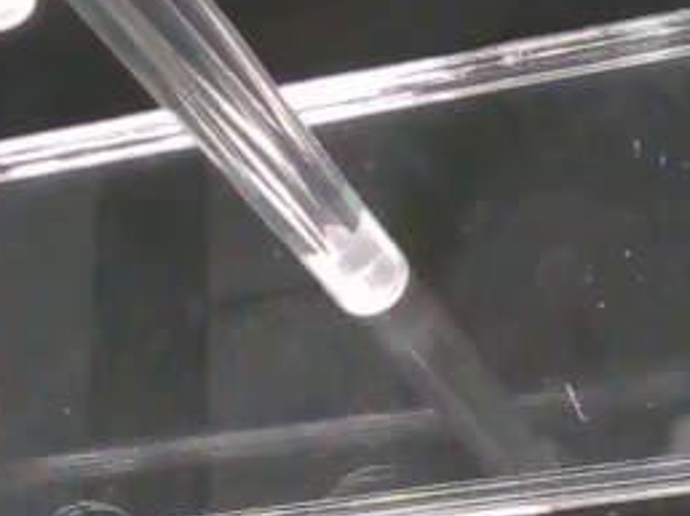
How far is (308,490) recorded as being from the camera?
12.23 inches

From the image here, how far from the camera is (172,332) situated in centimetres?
33.4

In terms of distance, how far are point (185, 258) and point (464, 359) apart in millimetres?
66

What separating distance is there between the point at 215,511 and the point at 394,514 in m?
0.04

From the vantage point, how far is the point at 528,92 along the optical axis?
0.33m

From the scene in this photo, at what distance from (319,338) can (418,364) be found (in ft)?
0.07

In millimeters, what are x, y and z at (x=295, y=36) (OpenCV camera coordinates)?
(-11, -49, 358)

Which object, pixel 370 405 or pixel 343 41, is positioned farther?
pixel 343 41

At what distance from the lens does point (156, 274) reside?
1.120ft

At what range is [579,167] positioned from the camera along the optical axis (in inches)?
12.58

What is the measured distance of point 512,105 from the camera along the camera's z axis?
0.33m

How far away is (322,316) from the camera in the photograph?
0.32 m

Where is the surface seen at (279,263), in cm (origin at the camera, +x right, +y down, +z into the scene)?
(-1.3, 0.1, 33.3)

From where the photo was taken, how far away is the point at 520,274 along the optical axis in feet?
1.03

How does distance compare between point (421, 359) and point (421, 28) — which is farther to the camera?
point (421, 28)

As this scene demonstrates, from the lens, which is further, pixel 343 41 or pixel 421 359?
pixel 343 41

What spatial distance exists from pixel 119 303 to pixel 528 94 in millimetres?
95

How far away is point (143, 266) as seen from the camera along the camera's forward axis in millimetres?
343

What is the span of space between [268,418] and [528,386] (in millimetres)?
52

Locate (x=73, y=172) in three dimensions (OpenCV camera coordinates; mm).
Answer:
(-59, -19, 359)

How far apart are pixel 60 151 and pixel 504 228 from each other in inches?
4.13
